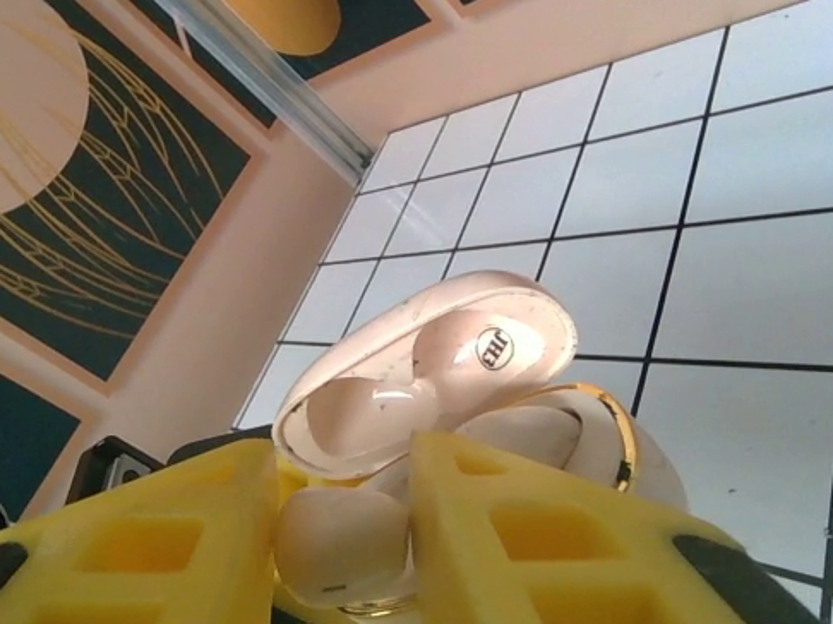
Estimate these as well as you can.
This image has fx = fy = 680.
Would the left-right distance between the lid at x=479, y=340 and the pale earbud at x=341, y=537 start shrinking if the lid at x=479, y=340 rolled toward the right of the picture?
no
With y pointing up, when moving the mouse from the lid at x=479, y=340 to the pale earbud at x=341, y=537, is the vertical offset positive or negative?
negative
